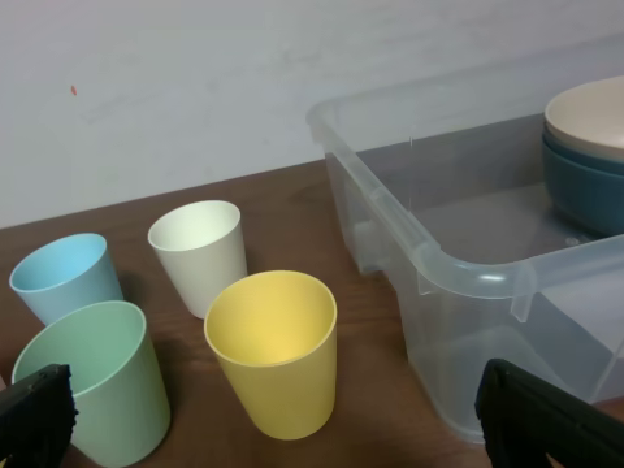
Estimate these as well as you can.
(1) Is the blue bowl located at (618, 203) inside 60 cm of the manipulator's finger tips?
Solution: Yes
(2) how far to the yellow cup located at (271, 317) from the fingertips
(in cm)
Solution: About 18.8 cm straight-line.
